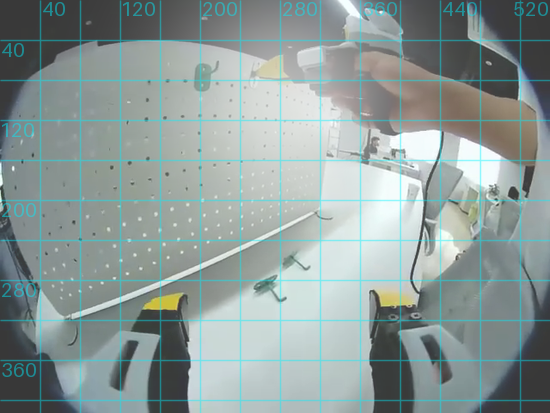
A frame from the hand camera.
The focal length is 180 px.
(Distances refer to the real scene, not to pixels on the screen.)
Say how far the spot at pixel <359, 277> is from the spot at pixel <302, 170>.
Around 27.7 centimeters

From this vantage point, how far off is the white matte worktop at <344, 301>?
Around 25.3 centimeters

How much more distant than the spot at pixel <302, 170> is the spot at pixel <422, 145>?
Around 322.6 centimeters

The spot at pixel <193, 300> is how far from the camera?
Around 23.6 centimeters

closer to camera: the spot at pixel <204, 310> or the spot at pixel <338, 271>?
The spot at pixel <204, 310>

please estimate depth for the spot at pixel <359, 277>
Around 30.3 centimeters

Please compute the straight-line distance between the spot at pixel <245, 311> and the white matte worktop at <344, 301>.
Around 15.6 centimeters

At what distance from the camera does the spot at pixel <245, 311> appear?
Around 23.3 centimeters

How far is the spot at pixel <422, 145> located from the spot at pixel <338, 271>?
Around 553.7 centimeters

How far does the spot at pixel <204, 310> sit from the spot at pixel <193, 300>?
Around 2.7 centimeters

